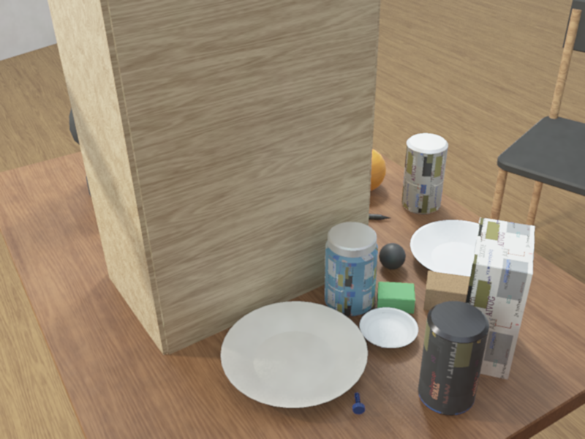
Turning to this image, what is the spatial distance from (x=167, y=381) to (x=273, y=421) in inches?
5.72

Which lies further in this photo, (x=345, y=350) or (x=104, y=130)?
(x=345, y=350)

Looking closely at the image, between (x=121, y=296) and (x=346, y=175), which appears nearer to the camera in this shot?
(x=346, y=175)

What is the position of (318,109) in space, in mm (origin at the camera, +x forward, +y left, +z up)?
(790, -31, 133)

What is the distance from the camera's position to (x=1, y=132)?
3.248m

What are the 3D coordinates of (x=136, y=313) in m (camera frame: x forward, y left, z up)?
(0.894, 0.214, -0.129)

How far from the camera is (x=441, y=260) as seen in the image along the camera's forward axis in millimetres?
987

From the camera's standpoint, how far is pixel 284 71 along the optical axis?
0.736m

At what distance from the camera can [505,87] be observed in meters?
3.600

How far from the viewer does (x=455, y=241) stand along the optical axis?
102.5 centimetres

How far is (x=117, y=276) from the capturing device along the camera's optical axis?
0.922m

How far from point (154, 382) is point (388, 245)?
0.386 metres

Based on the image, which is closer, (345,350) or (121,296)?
(345,350)

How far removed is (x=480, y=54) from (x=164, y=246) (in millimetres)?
3694

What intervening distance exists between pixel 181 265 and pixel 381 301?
0.281m

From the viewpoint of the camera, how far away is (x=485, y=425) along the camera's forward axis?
0.737 metres

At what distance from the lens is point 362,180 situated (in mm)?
893
